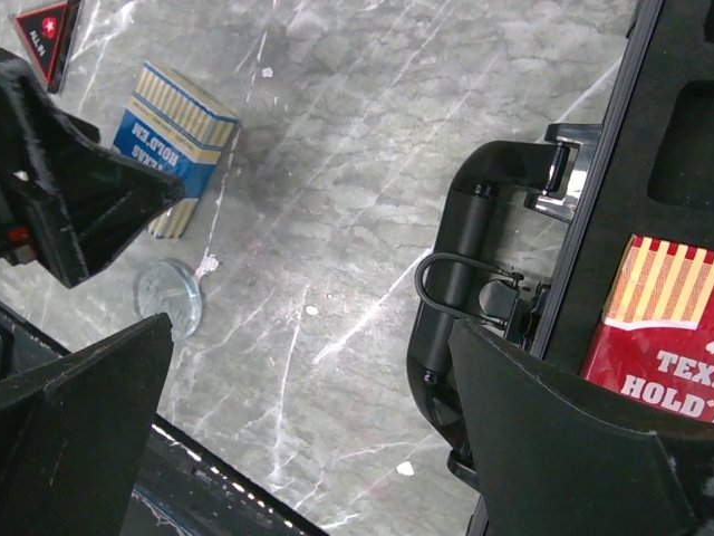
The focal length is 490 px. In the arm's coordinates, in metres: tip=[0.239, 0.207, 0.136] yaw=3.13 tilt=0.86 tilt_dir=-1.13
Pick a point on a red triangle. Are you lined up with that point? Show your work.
Red triangle: pixel (38, 27)
Going straight down, the gripper lands at: (407, 282)
Gap right in the image ≈ -0.285 m
Gap up in the image ≈ 0.167 m
Image right, in the arm's axes = (cos(yaw), sin(yaw)) = (cos(3.13), sin(3.13)) = (-1.000, 0.012)
Image up, in the arm's axes = (-sin(yaw), cos(yaw)) = (-0.012, -1.000)
Move = gap right · image right + gap up · image up = -0.285 · (-1.000, 0.012) + 0.167 · (-0.012, -1.000) = (0.283, -0.170) m
Goal = tip + move = (0.239, 0.207) + (0.283, -0.170) = (0.522, 0.037) m
Distance to move = √(0.283² + (-0.170)²) = 0.330 m
Lined up (within 0.02 m)? 0.330 ≥ 0.02, so no
